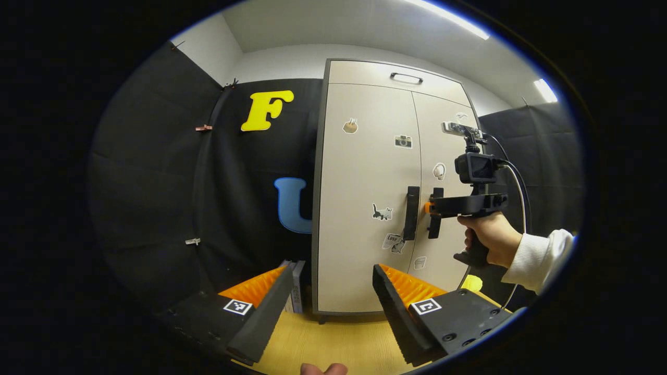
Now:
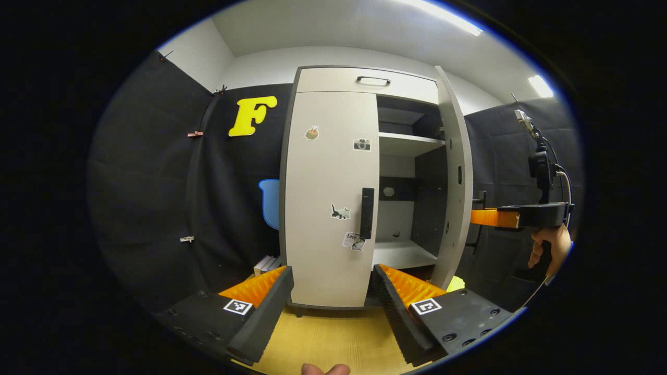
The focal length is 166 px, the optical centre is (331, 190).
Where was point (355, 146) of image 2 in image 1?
[396, 142]
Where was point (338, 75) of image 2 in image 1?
[371, 70]
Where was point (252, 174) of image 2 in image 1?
[266, 172]
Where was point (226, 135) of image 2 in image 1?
[238, 129]
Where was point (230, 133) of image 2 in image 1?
[243, 128]
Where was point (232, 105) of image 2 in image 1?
[245, 99]
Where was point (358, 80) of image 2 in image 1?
[392, 76]
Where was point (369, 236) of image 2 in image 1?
[412, 237]
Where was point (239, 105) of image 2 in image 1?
[253, 99]
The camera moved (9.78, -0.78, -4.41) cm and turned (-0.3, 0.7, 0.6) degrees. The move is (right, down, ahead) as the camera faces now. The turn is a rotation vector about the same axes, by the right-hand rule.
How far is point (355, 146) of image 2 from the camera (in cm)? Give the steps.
In image 1: (396, 142)
Lens distortion: too large to triangulate
Depth ≈ 44.3 cm
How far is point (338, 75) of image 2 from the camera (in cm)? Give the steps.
In image 1: (371, 70)
Lens distortion: too large to triangulate
Depth ≈ 45.0 cm
